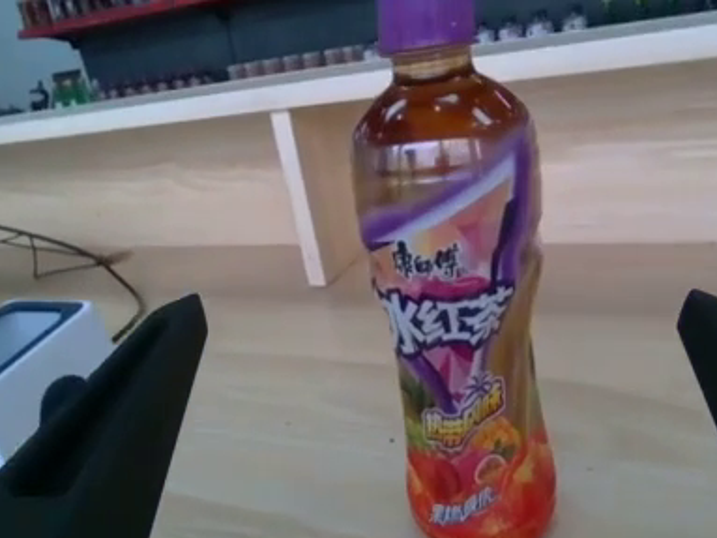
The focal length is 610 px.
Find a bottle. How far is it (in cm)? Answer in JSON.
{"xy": [448, 180], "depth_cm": 18.0}
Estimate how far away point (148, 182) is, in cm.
69.2
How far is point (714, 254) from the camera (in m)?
0.45
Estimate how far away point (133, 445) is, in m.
0.09
